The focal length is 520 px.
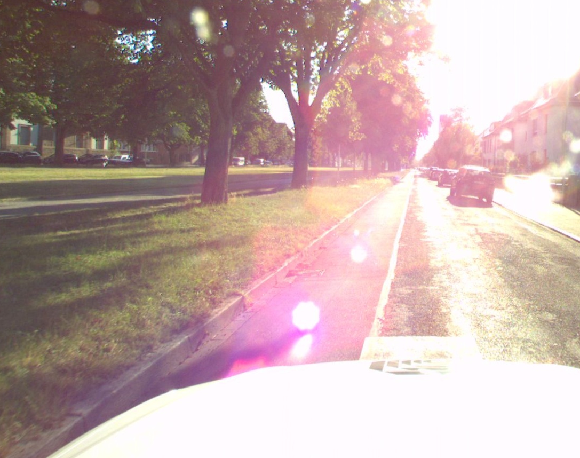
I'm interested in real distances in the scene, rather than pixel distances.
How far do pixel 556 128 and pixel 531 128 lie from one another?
27.6 feet

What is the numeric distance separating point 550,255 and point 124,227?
811cm

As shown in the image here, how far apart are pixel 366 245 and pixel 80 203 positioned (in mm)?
7791

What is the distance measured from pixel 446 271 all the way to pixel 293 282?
2.32 m

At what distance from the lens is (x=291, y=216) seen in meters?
13.7

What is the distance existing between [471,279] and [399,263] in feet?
5.14

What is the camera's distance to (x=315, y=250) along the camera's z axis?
34.0 ft

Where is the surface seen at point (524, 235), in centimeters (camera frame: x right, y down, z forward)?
(567, 21, 1172)

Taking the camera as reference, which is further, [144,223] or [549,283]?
[144,223]

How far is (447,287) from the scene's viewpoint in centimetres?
675

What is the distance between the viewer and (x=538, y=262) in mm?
8372

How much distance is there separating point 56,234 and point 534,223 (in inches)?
526

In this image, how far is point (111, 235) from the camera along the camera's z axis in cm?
942

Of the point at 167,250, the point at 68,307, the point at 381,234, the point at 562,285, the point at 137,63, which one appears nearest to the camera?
the point at 68,307

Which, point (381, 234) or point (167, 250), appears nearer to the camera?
point (167, 250)

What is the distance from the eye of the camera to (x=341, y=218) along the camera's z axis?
14476 mm

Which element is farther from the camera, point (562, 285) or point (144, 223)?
point (144, 223)

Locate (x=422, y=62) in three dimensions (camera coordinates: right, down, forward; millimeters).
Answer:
(6944, -8577, 25600)

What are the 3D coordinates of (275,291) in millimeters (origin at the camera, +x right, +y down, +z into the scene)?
(-122, 804, 7292)

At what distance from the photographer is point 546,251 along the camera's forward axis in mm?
9631

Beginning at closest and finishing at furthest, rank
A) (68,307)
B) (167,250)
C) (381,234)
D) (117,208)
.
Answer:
(68,307) → (167,250) → (381,234) → (117,208)

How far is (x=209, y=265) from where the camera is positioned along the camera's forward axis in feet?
24.3

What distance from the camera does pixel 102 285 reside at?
20.7 feet
